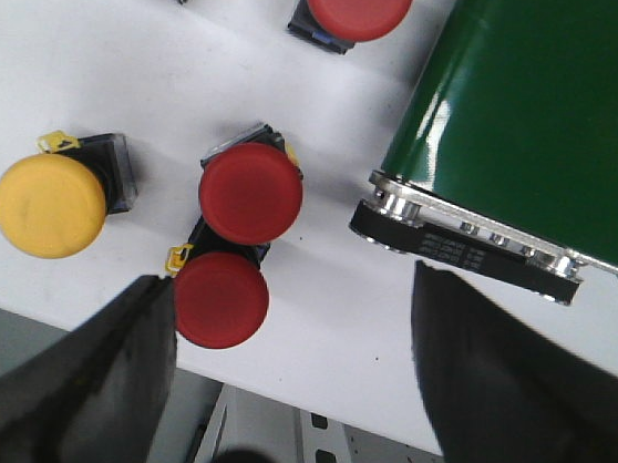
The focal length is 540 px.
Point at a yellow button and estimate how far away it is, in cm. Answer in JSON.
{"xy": [49, 198], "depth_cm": 19.5}
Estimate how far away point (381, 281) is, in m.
0.295
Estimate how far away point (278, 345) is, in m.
0.296
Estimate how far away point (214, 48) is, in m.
0.262
